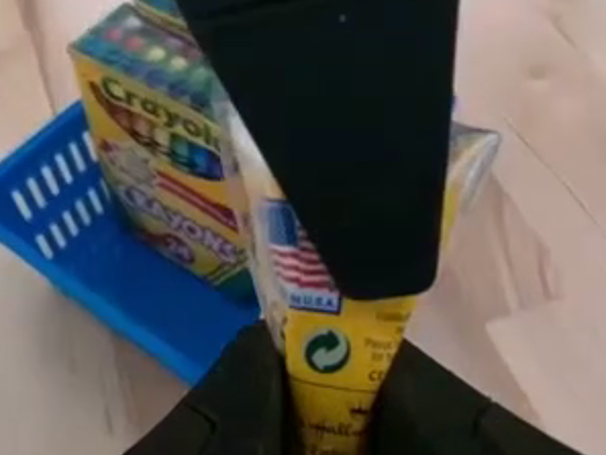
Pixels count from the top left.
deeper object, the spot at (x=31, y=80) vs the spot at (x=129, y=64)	The spot at (x=31, y=80).
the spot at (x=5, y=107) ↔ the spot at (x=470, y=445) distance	30.7 cm.
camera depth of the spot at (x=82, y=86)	20.9 cm.
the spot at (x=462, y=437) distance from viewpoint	6.8 cm.
